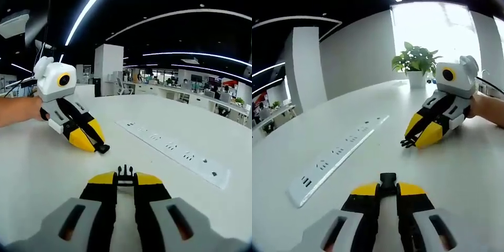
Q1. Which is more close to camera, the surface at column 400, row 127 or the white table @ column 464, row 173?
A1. The white table @ column 464, row 173.

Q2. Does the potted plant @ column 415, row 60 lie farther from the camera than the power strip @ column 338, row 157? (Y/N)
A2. Y.

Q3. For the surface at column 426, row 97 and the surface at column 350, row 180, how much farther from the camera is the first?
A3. About 13.2 inches.

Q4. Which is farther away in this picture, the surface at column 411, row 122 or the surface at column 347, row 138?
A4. The surface at column 347, row 138.

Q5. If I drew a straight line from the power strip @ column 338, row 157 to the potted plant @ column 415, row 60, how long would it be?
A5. About 29.2 inches.

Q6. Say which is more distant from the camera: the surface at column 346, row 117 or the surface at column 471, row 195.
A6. The surface at column 346, row 117.

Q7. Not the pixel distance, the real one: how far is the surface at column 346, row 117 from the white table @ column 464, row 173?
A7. About 13.9 inches.

